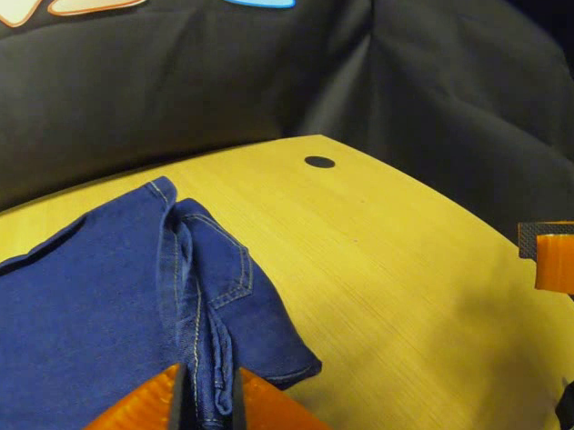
From this vantage point, how far off is the wooden table at 407,290? Answer in a sentence. -> That's 26.9cm.
How far is the spot at pixel 245,384 from the wooden table at 407,290? Tell me briefly. -> Around 21.8cm.
Are the camera and the jeans at 63,326 less than 40cm apart? Reply YES or NO. -> YES.
What's the additional depth of the spot at pixel 369,131 compared with the spot at pixel 156,161? Tell me briefly. -> Estimated 12.4cm.
What's the spatial distance between the jeans at 63,326 and the spot at pixel 223,186? Tell me briefly. -> Best guess: 28.3cm.
Estimate the camera's range to the spot at pixel 6,227. Tell me briefly. -> Estimated at 26.8cm.
